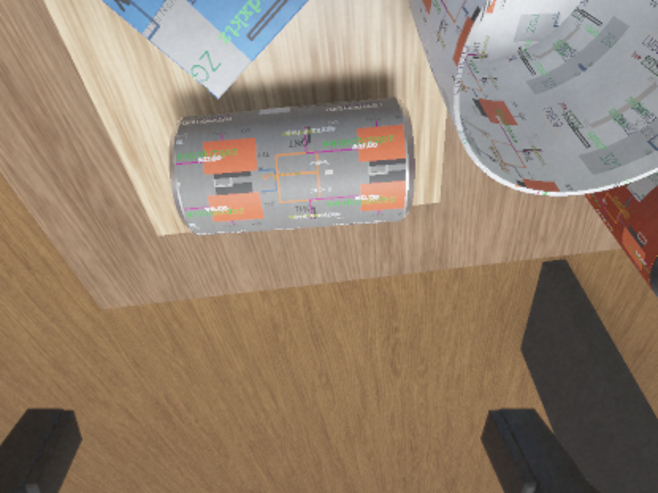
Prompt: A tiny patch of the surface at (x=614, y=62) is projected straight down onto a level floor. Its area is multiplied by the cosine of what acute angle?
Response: ~88 degrees.

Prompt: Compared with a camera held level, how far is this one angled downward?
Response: ~46 degrees.

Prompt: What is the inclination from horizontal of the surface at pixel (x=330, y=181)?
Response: ~21 degrees.

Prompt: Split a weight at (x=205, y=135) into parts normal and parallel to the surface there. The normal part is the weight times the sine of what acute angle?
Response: ~18 degrees.

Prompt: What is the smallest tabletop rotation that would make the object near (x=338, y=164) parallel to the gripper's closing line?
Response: ~7 degrees.

